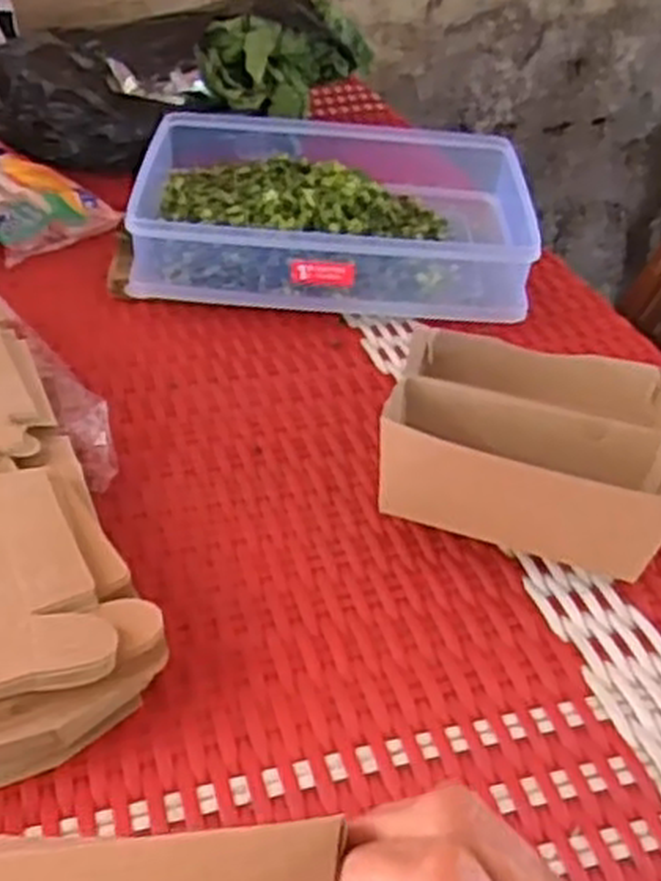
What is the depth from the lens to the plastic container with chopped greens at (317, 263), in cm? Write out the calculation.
Edges: (126, 205), (539, 235)
Physical size parallel to the image plane ~ 30.2 cm
Apparent size = sqrt((539 - 126)**2 + (235 - 205)**2) = 414 px
Focal length ~ 960 px
Depth = focal length * physical size / apparent size = 960 * 30.2 / 414 = 70.0 cm
